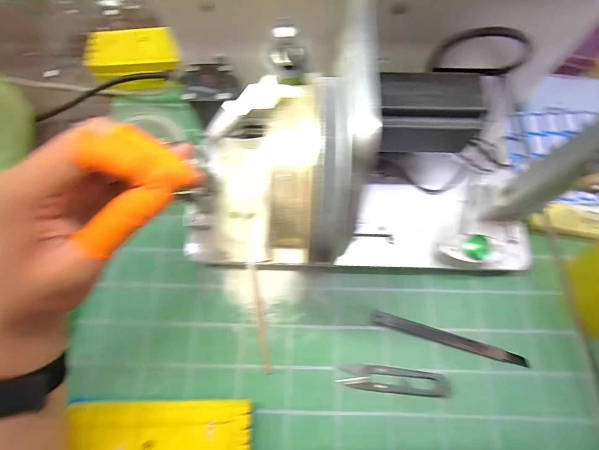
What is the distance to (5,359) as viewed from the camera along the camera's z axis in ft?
0.645

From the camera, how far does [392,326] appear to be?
1.035ft

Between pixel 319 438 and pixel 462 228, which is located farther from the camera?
pixel 462 228

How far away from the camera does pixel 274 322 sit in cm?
32.0

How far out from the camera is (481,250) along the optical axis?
29.6cm

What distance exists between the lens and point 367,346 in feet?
1.054

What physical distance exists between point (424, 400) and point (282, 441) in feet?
0.451

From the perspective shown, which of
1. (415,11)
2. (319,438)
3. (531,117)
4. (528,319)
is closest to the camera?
(415,11)

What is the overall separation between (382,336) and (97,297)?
29.4 cm

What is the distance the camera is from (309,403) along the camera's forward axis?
0.990 ft

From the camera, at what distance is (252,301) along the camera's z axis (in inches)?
12.87

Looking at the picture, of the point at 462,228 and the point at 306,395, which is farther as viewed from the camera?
the point at 462,228

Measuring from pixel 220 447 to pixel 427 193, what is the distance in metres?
0.308

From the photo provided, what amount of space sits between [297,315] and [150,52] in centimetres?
34.8

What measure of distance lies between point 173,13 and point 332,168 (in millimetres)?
212

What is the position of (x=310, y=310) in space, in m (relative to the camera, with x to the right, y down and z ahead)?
(0.011, 0.089, 0.329)

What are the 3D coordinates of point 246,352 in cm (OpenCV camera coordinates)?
(-5.2, 12.5, 31.2)

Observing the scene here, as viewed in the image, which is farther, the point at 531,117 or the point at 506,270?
the point at 531,117

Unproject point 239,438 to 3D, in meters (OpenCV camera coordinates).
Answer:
(-0.051, 0.184, 0.273)

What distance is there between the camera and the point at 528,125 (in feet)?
1.238

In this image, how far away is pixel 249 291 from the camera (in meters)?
0.329

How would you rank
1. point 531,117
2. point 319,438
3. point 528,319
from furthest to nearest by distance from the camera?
point 531,117 > point 528,319 > point 319,438

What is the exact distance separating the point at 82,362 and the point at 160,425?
0.335ft
